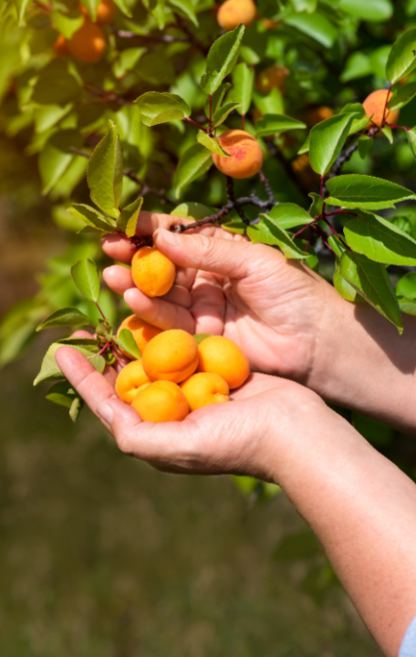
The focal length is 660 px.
Question: At what distance from the camera does the ripe apricot @ [161, 402] appear?
Answer: 487 mm

Question: please estimate depth for the green leaf @ [107, 172]
Answer: 466 mm

Question: From this vantage point, how far off is the apricot hanging on branch @ [239, 154]?
Answer: 482 mm

Question: Distance of the surface at [281, 450] from the lens?
Answer: 488 mm

Question: how far between the ripe apricot @ [161, 402] and the apricot hanging on branch @ [239, 154]
Answer: 190 mm

Question: Could you estimate how far the surface at [326, 440] is from the camera?
Answer: 483 mm

Question: I'd like the distance from the camera to the surface at [208, 414].
Answer: 492 mm

Question: How far is the surface at [267, 360] from where the picture was taken?
Answer: 586 mm

